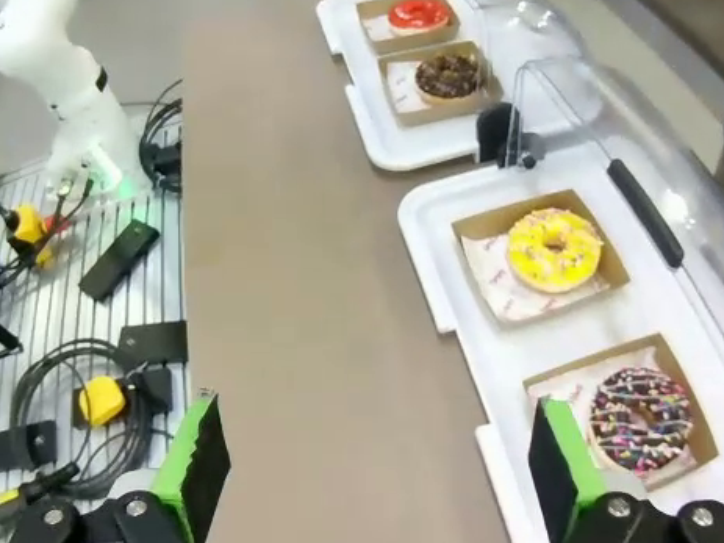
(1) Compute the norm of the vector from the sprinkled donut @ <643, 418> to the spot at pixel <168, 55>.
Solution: roughly 107.9in
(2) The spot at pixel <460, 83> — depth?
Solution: roughly 28.1in
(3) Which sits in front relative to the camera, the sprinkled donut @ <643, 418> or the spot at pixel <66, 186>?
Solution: the sprinkled donut @ <643, 418>
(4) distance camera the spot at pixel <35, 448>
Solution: roughly 26.3in
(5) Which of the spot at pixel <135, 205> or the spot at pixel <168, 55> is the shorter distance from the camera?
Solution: the spot at pixel <135, 205>
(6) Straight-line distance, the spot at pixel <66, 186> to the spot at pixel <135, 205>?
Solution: roughly 5.3in
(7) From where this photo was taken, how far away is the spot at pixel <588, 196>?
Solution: roughly 23.8in
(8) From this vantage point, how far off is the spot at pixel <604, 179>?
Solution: roughly 24.2in
